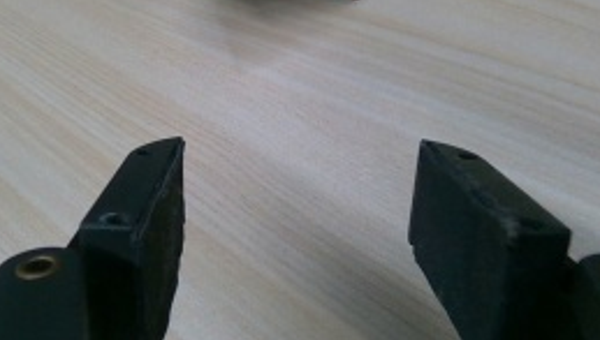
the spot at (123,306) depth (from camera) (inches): 2.7
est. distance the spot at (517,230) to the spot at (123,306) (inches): 2.2
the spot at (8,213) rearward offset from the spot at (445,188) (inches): 3.2
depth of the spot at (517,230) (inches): 2.8
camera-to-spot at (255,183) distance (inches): 6.2
